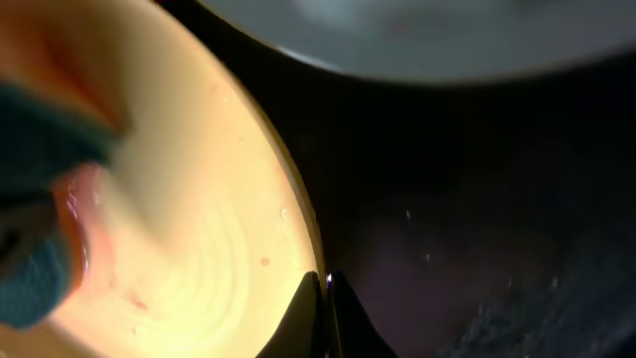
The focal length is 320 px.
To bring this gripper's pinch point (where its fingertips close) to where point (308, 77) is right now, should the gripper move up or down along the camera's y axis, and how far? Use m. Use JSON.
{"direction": "up", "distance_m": 0.067}

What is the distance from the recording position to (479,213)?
10.9 centimetres

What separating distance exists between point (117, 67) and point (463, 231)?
0.436 ft

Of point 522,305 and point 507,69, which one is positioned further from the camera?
point 522,305

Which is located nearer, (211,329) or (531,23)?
(531,23)

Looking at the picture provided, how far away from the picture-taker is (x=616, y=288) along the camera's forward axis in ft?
0.355

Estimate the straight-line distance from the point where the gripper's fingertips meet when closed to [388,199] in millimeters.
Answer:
42

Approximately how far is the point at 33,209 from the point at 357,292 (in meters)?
0.117

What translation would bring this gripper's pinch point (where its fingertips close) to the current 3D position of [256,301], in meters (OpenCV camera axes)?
(-0.021, 0.010, 0.023)

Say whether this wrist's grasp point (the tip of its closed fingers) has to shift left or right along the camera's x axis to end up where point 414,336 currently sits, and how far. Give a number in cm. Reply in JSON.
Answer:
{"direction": "right", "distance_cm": 4.1}

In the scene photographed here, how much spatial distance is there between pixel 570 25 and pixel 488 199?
0.175 ft

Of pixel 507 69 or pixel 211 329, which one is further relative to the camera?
pixel 211 329

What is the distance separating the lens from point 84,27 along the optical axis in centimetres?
10.8

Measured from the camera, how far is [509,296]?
0.118m

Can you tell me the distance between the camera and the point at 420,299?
0.126 meters

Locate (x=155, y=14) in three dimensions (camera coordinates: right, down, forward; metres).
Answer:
(-0.051, -0.053, 0.103)

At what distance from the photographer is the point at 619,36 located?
0.083m

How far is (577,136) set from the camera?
3.73 inches

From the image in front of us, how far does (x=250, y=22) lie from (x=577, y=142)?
0.104 m

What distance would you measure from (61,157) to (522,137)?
13.8 centimetres

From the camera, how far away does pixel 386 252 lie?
12.1 centimetres

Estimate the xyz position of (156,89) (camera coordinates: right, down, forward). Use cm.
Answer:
(-5.4, -3.0, 11.0)

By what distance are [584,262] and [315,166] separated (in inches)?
3.80

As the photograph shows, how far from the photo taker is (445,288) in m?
0.122

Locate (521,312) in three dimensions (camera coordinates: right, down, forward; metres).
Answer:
(0.077, 0.050, 0.119)
